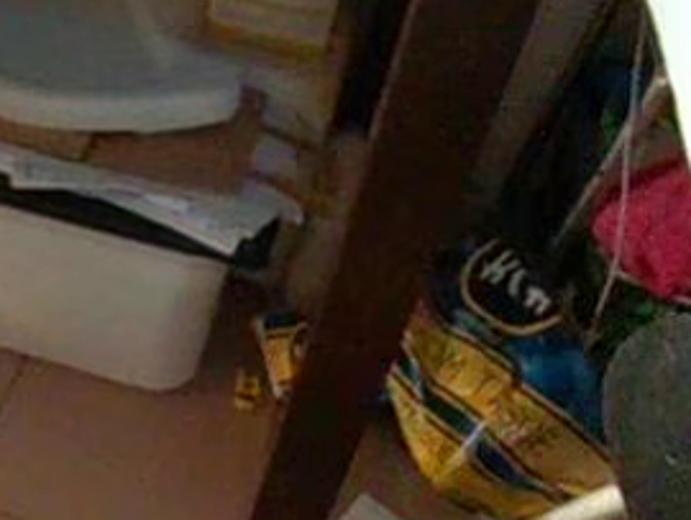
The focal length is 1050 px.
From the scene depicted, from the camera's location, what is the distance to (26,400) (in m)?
1.02

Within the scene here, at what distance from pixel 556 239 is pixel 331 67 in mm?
284

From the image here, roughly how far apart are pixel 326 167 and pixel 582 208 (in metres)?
0.25

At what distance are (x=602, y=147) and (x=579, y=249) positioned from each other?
10.3 cm

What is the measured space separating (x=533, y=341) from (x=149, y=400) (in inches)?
15.34

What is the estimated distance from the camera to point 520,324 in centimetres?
96.7

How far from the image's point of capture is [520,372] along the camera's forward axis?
0.93 m

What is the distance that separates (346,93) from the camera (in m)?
1.11

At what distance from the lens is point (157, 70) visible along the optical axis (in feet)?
3.23

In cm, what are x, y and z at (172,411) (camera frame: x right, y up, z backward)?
(-17.8, -15.5, -105.9)

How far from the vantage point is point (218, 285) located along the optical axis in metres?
0.99

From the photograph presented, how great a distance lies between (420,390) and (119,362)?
308 millimetres

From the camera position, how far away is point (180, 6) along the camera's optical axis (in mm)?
1077

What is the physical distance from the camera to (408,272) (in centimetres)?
69.1

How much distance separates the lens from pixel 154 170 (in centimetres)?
92.8

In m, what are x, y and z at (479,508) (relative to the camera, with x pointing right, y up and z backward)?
(0.116, -0.218, -0.924)

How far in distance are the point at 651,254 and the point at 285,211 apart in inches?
13.18

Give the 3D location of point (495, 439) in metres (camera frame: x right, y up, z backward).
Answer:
(0.125, -0.153, -0.902)
